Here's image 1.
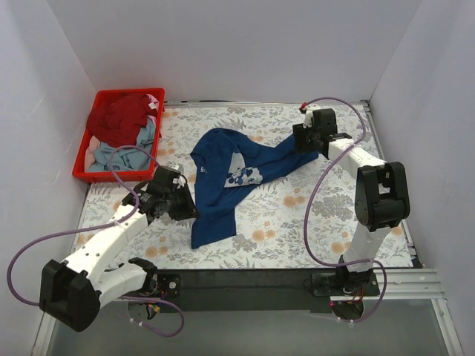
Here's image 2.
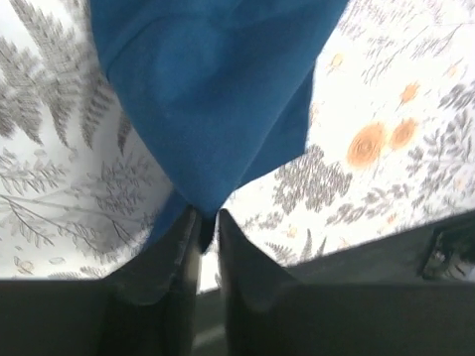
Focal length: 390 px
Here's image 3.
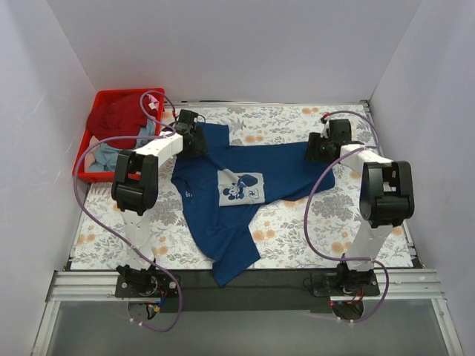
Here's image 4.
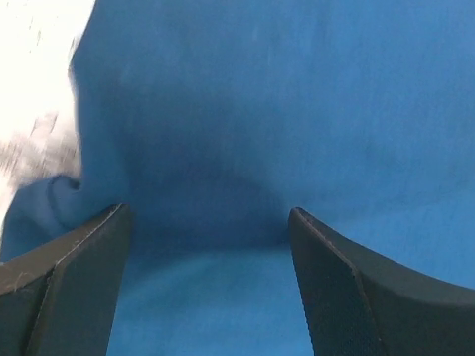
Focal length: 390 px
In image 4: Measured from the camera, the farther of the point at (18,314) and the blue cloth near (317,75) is the blue cloth near (317,75).
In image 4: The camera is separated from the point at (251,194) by 15.4 centimeters.
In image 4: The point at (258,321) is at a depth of 17.4 centimeters.
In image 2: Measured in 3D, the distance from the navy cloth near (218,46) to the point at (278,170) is 12.3 centimeters.
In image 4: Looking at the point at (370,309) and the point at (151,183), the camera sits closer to the point at (370,309).
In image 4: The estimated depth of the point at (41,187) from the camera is 14.3 centimeters.
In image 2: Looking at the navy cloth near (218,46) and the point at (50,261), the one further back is the point at (50,261).
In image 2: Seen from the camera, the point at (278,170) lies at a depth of 28.4 centimeters.
